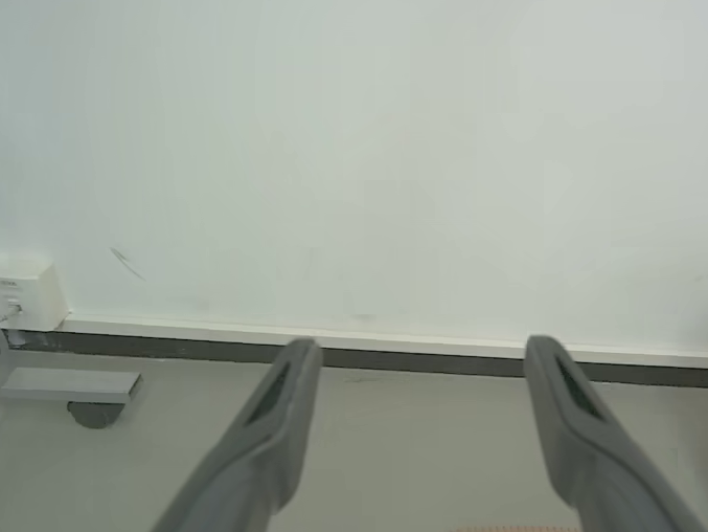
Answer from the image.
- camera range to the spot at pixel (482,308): 74.6cm.
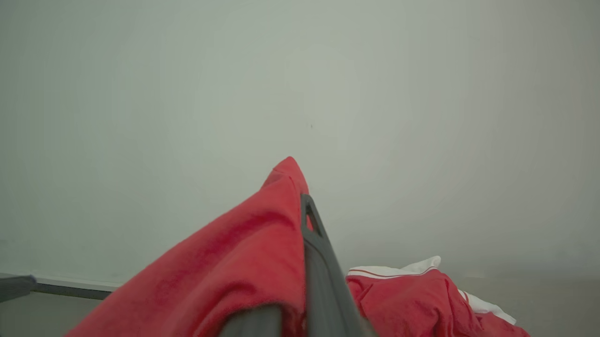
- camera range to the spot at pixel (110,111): 53.4cm.
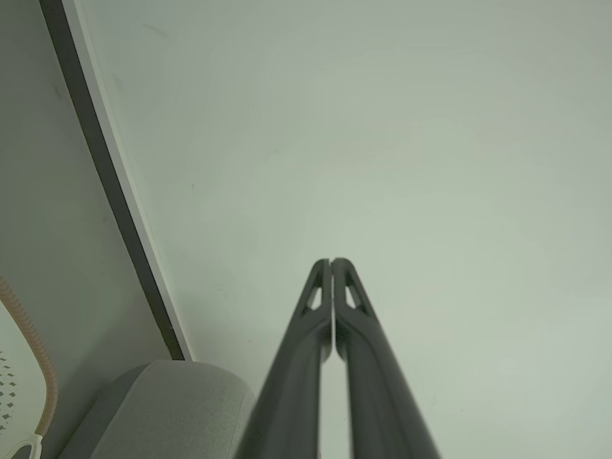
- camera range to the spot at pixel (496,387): 89.1cm.
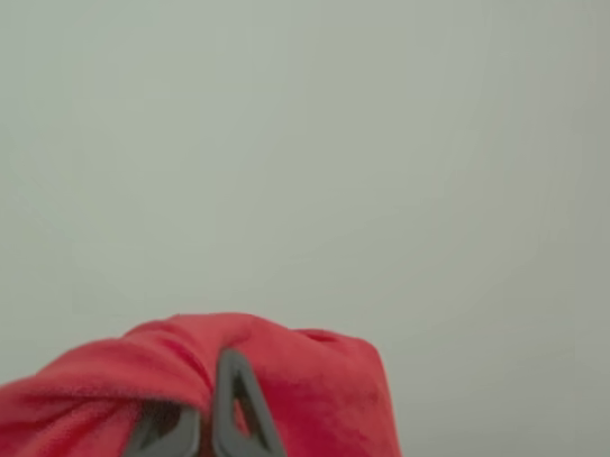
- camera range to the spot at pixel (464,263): 70.1cm.
